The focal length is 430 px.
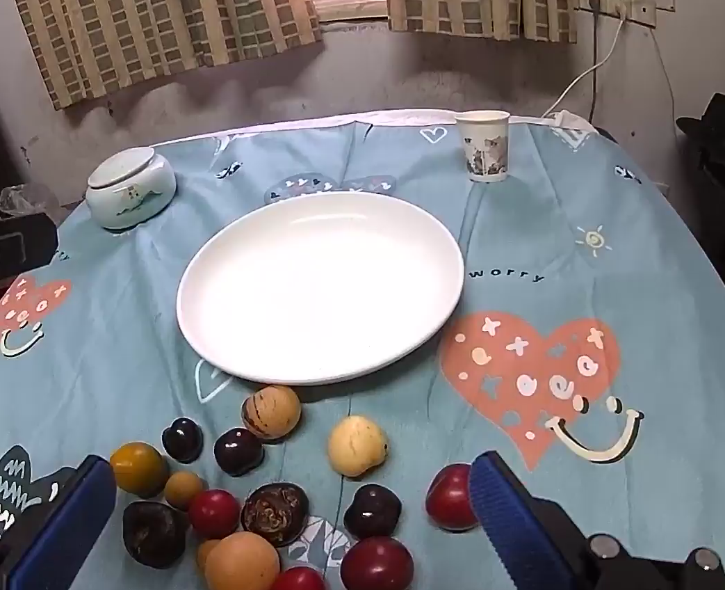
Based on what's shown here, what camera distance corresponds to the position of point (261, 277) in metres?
0.411

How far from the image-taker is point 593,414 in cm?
27.5

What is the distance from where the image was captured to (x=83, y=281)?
0.450 metres

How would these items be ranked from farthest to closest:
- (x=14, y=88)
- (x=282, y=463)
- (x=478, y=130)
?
(x=14, y=88) > (x=478, y=130) > (x=282, y=463)

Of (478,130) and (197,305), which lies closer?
(197,305)

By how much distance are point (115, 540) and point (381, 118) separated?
2.265ft

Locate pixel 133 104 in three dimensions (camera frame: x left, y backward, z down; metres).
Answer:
(0.696, -1.127, -0.631)

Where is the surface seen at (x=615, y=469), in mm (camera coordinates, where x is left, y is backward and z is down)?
(-181, -240, 112)

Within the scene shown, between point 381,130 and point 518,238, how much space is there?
32.9cm

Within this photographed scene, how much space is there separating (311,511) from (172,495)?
0.306 ft

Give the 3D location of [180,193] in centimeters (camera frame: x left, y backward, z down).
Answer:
(26.3, -57.9, -15.5)

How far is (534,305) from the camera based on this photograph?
355 mm

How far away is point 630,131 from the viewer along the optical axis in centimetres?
103.1

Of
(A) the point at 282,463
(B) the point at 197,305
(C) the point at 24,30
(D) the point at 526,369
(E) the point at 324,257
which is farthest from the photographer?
(C) the point at 24,30

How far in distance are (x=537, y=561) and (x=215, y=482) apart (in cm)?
24.6

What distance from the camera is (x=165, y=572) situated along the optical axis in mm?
209

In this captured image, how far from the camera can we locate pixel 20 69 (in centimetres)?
99.1

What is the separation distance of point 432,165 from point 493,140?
0.099 m

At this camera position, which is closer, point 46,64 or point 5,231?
point 5,231

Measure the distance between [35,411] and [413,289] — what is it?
376mm

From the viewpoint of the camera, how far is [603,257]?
0.385 m

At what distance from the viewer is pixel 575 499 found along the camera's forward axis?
23.2cm

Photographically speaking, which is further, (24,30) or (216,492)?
(24,30)
